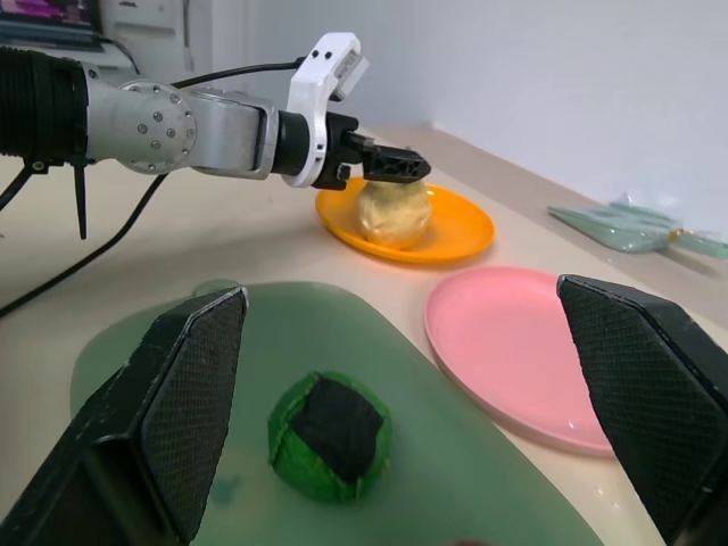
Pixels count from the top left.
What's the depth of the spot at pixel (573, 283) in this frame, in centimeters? About 9.3 centimeters.
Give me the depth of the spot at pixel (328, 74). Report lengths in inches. About 13.1 inches.
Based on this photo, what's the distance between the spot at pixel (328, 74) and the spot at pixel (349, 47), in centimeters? About 2.6 centimeters.
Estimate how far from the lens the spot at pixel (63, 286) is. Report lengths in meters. About 0.329 meters.
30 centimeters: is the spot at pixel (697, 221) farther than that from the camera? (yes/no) Yes.
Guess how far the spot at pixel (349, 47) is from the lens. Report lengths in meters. About 0.333 meters.
